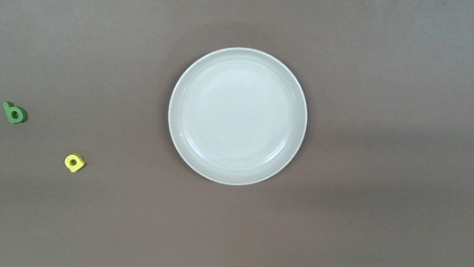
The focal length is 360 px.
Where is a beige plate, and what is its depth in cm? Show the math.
Position in the image: (238, 116)
Edges: (168, 116), (307, 116)
Size in the image = 307 - 168 = 139 px
Real size ≈ 19.9 cm
Distance from the camera = focal length · real size / size in the image = 360 · 19.9 / 139 = 51.5 cm
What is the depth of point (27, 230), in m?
0.583
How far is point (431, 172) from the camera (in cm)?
55.4
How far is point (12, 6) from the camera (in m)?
0.487
